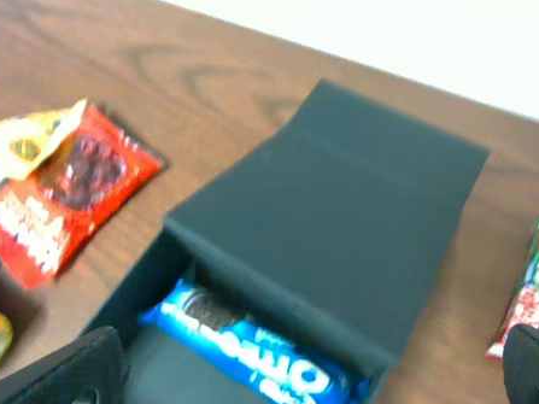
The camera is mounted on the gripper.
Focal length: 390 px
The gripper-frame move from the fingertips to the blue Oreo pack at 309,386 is 0.0 cm to the right, 16.3 cm down and 13.6 cm forward.
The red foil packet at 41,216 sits 37.5 cm from the gripper's fingertips.
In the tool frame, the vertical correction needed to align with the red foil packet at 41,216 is 8.5 cm down.
